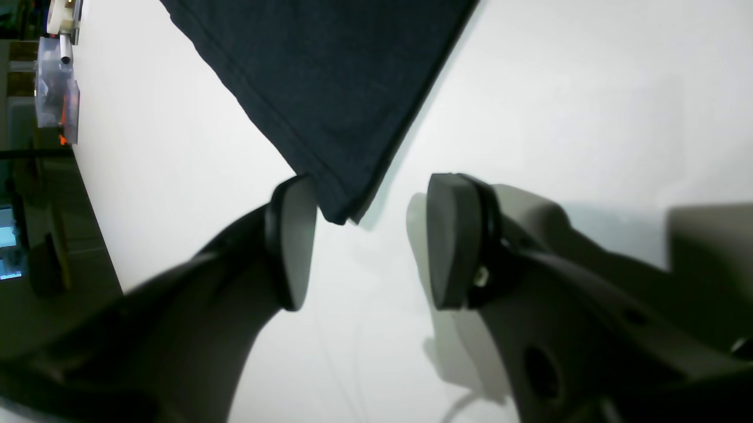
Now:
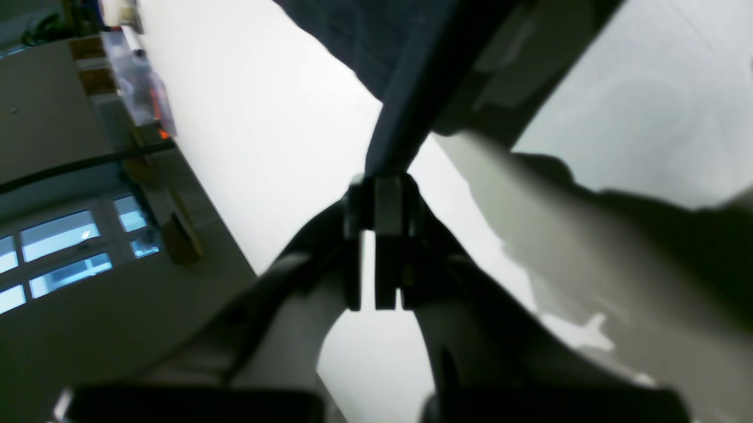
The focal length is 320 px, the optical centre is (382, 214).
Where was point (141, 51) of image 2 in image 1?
[68, 59]
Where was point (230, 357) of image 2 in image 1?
on the gripper
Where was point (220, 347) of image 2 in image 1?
on the gripper
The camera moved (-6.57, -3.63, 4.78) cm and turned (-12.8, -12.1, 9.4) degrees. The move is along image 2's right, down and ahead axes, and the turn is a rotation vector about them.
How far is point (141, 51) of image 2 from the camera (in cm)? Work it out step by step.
Same point in image 1: (68, 59)
Lens distortion: too large to triangulate
Estimated depth ~ 56.6 cm
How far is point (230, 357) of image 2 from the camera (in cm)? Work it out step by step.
Same point in image 1: it moves with the camera, so can't triangulate
Estimated depth ~ 5.3 cm
